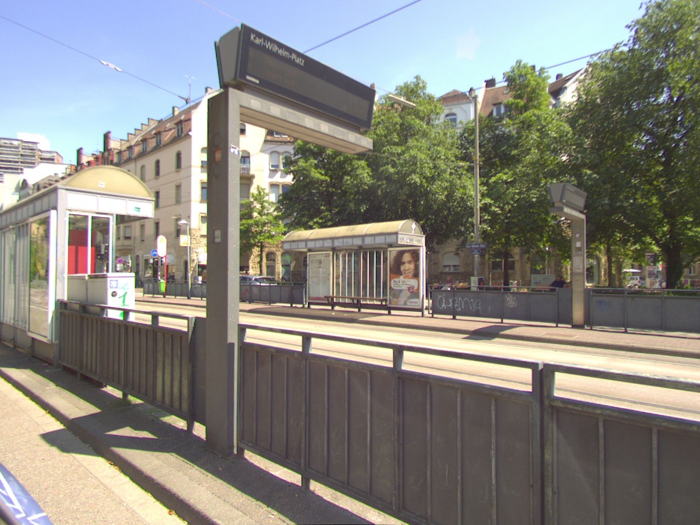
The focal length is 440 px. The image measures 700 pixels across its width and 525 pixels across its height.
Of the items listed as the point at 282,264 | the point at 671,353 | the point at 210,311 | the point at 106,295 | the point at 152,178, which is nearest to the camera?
the point at 106,295

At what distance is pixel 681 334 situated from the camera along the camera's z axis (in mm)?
9524

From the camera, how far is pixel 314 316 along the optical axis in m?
13.9

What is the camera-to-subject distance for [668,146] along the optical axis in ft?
56.0

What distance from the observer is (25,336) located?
7163 mm

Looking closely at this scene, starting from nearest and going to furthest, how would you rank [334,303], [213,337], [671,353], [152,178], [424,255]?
[671,353], [213,337], [424,255], [334,303], [152,178]

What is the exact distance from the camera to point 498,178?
942 inches

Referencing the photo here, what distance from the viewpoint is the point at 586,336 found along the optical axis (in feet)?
30.2

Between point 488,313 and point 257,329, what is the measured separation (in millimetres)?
6308

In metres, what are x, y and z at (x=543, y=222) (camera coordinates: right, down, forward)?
(11.42, -2.32, 25.86)

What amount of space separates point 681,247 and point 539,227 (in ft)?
21.1

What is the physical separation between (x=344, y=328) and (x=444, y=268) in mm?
33242

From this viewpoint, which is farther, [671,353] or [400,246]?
[400,246]

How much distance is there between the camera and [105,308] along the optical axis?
16.1ft

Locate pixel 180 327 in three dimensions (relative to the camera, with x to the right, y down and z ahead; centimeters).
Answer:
(-467, 175, 1201)

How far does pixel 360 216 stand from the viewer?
25963 millimetres

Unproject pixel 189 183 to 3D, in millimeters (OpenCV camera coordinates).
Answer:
(-16288, -7797, 44070)

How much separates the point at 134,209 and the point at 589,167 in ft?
61.5

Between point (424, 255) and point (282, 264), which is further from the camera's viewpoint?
point (282, 264)

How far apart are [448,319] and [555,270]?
1178 inches

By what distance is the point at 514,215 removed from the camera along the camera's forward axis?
24.3 m

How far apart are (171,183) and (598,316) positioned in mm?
45242
